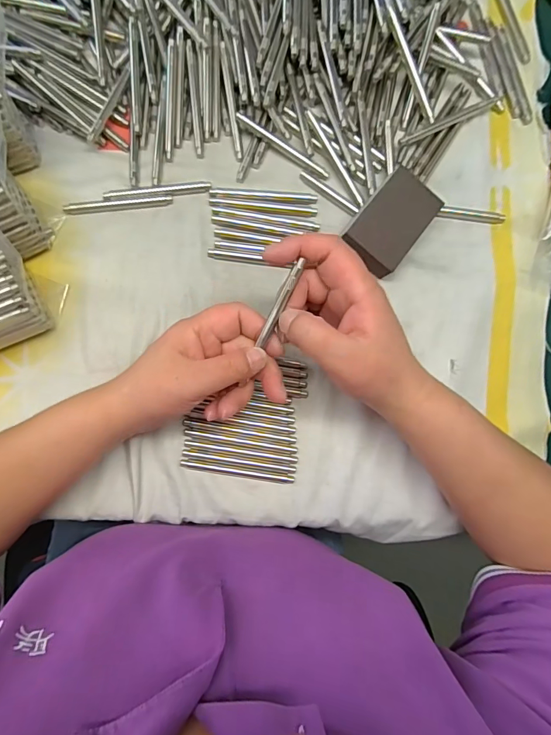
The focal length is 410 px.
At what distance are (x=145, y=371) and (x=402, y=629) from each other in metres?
0.227

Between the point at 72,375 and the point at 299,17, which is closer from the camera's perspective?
the point at 72,375

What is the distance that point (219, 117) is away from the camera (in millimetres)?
387

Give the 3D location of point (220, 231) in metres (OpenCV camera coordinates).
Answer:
(-0.050, -0.115, 0.372)

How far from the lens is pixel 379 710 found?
0.203 metres

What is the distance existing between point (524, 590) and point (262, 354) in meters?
0.239

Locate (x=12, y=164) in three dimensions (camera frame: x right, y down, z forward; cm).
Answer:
(-21.7, -16.4, 34.0)

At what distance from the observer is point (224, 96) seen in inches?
15.19

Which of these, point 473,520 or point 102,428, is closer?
point 102,428

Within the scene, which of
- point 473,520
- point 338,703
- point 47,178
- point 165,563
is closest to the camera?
point 338,703

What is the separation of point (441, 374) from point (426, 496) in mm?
103

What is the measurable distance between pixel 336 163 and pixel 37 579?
39.8cm

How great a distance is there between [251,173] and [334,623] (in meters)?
0.361

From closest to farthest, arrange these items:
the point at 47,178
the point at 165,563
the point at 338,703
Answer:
1. the point at 338,703
2. the point at 165,563
3. the point at 47,178

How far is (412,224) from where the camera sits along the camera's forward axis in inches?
14.16

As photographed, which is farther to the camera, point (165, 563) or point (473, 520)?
point (473, 520)

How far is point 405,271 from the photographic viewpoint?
14.95 inches

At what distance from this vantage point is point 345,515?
33.9 centimetres

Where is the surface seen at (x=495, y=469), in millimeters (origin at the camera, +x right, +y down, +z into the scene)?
(146, 71, 288)

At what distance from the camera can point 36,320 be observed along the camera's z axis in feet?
1.032

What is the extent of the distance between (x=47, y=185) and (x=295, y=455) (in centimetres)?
32.3

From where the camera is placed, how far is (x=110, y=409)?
27.0 centimetres

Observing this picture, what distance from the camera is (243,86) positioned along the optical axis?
1.255 ft
